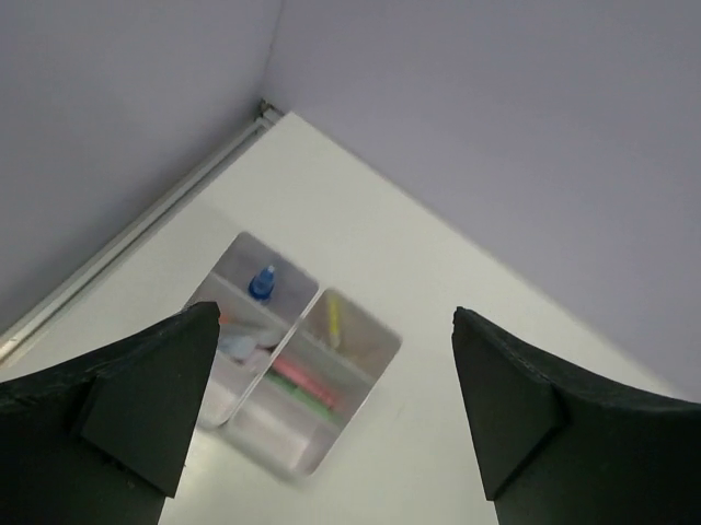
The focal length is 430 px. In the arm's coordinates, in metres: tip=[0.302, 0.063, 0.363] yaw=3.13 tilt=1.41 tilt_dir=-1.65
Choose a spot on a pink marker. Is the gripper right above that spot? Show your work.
Pink marker: pixel (298, 383)
Spot straight below the gripper: (213, 441)
Offset right in the image ≈ 0.077 m
Offset up in the image ≈ 0.061 m
Image right, in the arm's axes = (cos(yaw), sin(yaw)) = (cos(3.13), sin(3.13)) = (-1.000, 0.012)
Image up, in the arm's axes = (-sin(yaw), cos(yaw)) = (-0.012, -1.000)
Move = offset right × image right + offset up × image up = 0.077 × (-1.000, 0.012) + 0.061 × (-0.012, -1.000) = (-0.078, -0.060) m
New position = tip + move = (0.302, 0.063) + (-0.078, -0.060) = (0.224, 0.003) m
Distance to move = √((-0.078)² + (-0.060)²) = 0.098 m
Lined up (within 0.02 m)? 0.098 ≥ 0.02, so no
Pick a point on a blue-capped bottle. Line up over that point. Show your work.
Blue-capped bottle: pixel (263, 282)
Spot straight below the gripper: (213, 441)
Offset right in the image ≈ 0.012 m
Offset up in the image ≈ 0.123 m
Image right, in the arm's axes = (cos(yaw), sin(yaw)) = (cos(3.13), sin(3.13)) = (-1.000, 0.012)
Image up, in the arm's axes = (-sin(yaw), cos(yaw)) = (-0.012, -1.000)
Move = offset right × image right + offset up × image up = 0.012 × (-1.000, 0.012) + 0.123 × (-0.012, -1.000) = (-0.013, -0.123) m
New position = tip + move = (0.302, 0.063) + (-0.013, -0.123) = (0.289, -0.060) m
Distance to move = √((-0.013)² + (-0.123)²) = 0.124 m
Lined up already (within 0.02 m)? 0.124 ≥ 0.02, so no
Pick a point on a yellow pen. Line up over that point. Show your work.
Yellow pen: pixel (333, 319)
Spot straight below the gripper: (213, 441)
Offset right in the image ≈ 0.089 m
Offset up in the image ≈ 0.107 m
Image right, in the arm's axes = (cos(yaw), sin(yaw)) = (cos(3.13), sin(3.13)) = (-1.000, 0.012)
Image up, in the arm's axes = (-sin(yaw), cos(yaw)) = (-0.012, -1.000)
Move = offset right × image right + offset up × image up = 0.089 × (-1.000, 0.012) + 0.107 × (-0.012, -1.000) = (-0.090, -0.106) m
New position = tip + move = (0.302, 0.063) + (-0.090, -0.106) = (0.212, -0.043) m
Distance to move = √((-0.090)² + (-0.106)²) = 0.139 m
Lined up already (within 0.02 m)? 0.139 ≥ 0.02, so no
